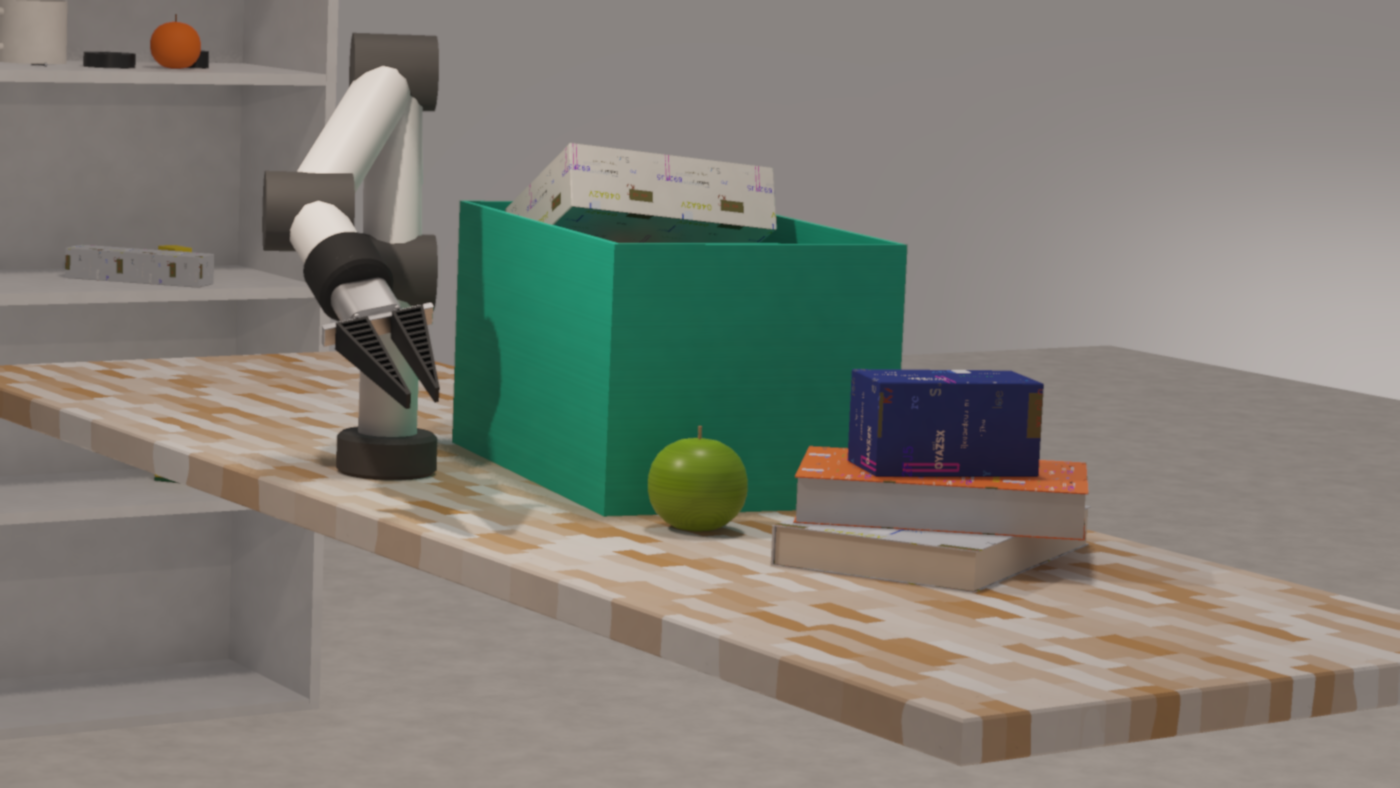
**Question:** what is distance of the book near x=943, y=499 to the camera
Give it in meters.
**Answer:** 2.47 m

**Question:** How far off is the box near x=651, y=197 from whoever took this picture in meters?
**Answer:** 2.85 m

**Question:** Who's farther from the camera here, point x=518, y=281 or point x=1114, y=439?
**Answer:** point x=1114, y=439

